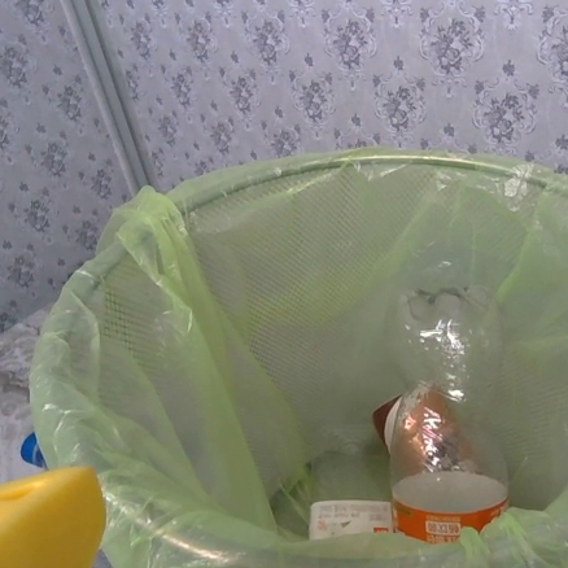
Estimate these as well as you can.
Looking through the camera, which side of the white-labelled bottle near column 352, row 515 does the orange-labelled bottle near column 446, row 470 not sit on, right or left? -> left
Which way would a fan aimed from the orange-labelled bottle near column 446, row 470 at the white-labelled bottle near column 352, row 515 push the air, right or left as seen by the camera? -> left
